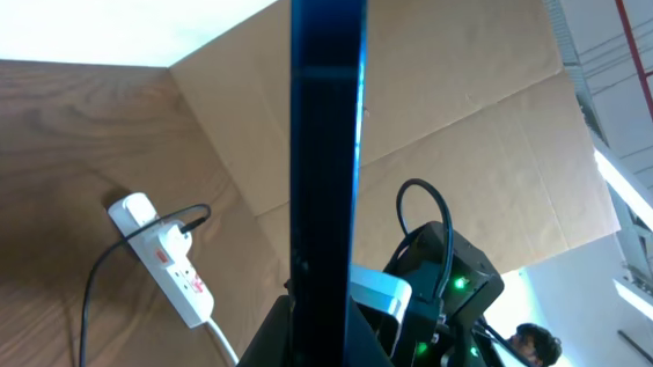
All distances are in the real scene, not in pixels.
How far is it from the spot at pixel (586,52) over to the spot at pixel (87,127)?
=> About 3721 mm.
Find out if the spot at pixel (272,171) is farther than 500 mm from the camera
=> Yes.
Estimate how far from the lens the spot at pixel (628,356) is.
=> About 3938 mm.
Next, the distance between the spot at pixel (116,124) and the spot at pixel (505,29).
=> About 765 mm.
